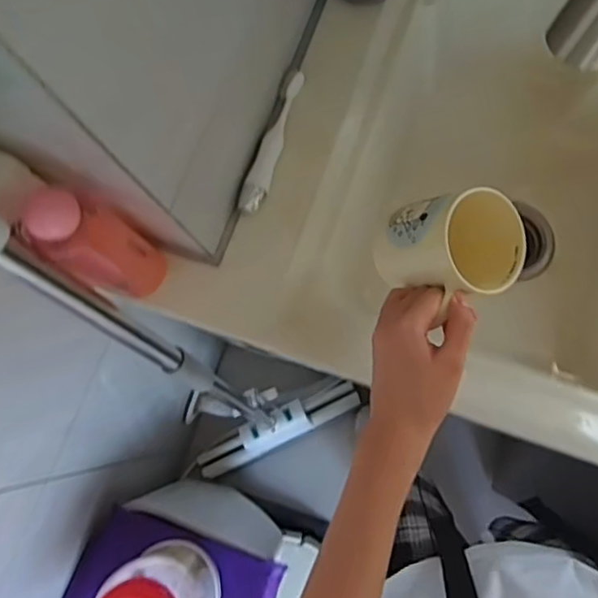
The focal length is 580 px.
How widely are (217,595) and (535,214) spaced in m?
0.729

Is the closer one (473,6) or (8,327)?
(8,327)

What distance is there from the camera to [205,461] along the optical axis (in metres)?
1.404

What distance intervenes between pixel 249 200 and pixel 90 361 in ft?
1.248

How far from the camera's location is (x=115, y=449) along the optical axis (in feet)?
3.623

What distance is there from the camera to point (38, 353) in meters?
0.695

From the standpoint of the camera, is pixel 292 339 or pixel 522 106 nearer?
pixel 292 339

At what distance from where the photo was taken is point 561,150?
771mm

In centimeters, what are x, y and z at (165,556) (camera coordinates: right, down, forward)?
(-19.2, 36.6, 94.2)

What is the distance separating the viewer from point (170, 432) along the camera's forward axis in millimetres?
1323

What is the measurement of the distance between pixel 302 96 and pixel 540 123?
37.7cm

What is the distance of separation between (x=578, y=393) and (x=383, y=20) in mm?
442

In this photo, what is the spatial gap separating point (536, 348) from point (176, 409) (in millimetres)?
835

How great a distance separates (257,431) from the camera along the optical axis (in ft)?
4.314

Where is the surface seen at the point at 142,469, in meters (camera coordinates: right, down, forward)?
(-0.303, 0.321, 1.233)

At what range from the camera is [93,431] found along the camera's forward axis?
969 millimetres

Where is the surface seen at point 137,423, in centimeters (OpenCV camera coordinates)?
(-30.1, 22.4, 117.4)

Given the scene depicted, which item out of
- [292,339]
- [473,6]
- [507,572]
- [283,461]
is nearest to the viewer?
[507,572]

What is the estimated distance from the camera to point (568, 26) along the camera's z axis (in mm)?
390

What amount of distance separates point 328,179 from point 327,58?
147mm

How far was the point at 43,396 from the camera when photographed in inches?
29.46

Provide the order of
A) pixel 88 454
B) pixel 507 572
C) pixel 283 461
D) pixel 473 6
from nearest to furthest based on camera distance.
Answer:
pixel 507 572 < pixel 473 6 < pixel 88 454 < pixel 283 461

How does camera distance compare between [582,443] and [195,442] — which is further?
[195,442]
